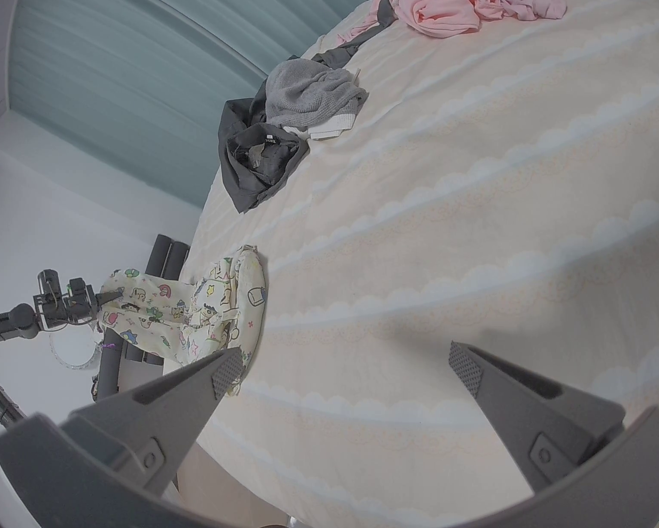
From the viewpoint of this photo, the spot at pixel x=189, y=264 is 0.748 m away.
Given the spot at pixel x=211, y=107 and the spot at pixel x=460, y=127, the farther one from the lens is the spot at pixel x=211, y=107.
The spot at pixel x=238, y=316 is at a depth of 0.263 m.
